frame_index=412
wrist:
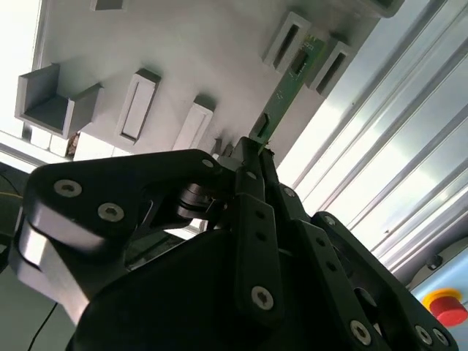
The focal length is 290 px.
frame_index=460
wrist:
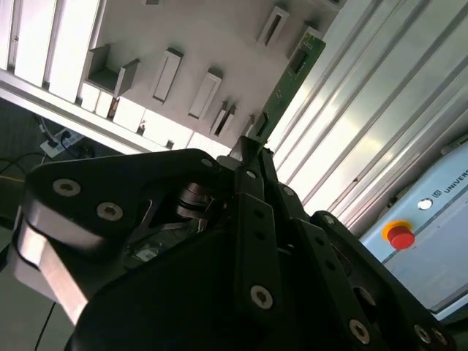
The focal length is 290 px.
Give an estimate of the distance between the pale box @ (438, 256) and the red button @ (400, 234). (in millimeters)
Approximately 104 mm

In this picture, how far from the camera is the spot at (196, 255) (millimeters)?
Approximately 75 mm

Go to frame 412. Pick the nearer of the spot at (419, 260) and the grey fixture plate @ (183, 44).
The grey fixture plate @ (183, 44)

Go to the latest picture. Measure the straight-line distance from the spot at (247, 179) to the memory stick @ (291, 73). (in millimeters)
Approximately 76 mm

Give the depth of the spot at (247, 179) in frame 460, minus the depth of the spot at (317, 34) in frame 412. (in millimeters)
-85 mm

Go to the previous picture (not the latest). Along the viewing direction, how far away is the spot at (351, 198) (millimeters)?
Approximately 280 mm

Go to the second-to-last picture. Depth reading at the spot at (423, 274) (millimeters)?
Approximately 299 mm

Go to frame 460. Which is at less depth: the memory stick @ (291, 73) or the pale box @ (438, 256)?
The memory stick

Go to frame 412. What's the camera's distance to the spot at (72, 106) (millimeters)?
Approximately 196 mm

